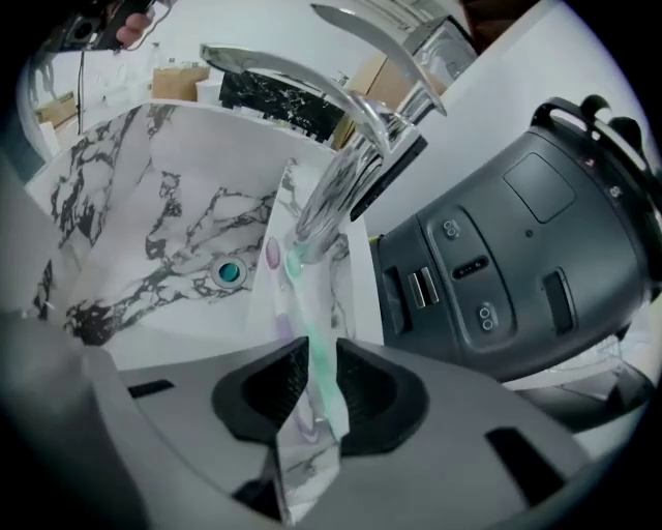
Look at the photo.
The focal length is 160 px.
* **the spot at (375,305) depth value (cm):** 14
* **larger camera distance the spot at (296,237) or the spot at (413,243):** spot at (413,243)
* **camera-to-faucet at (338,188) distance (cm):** 10
